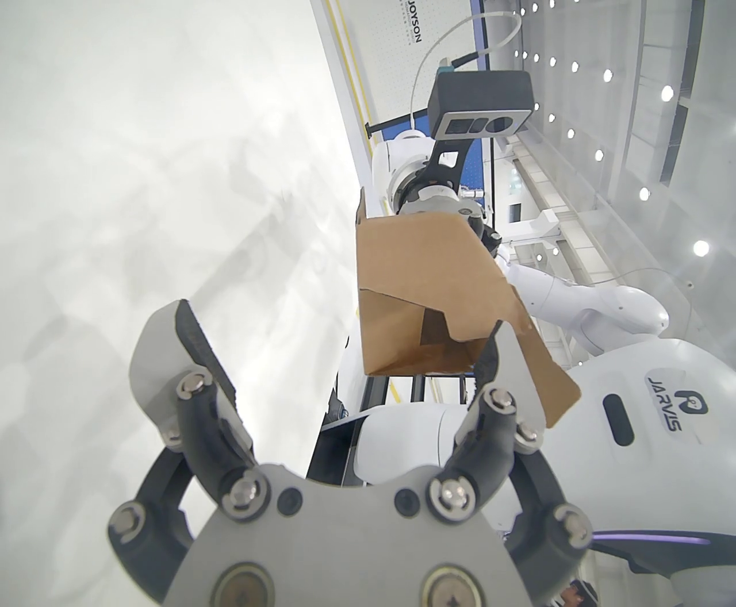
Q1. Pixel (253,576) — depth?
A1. 4.5 cm

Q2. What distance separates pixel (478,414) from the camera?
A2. 8.1 cm

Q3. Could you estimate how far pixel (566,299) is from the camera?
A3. 50.2 cm

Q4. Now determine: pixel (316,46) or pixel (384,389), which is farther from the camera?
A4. pixel (384,389)

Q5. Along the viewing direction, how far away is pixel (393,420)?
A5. 58.1 cm

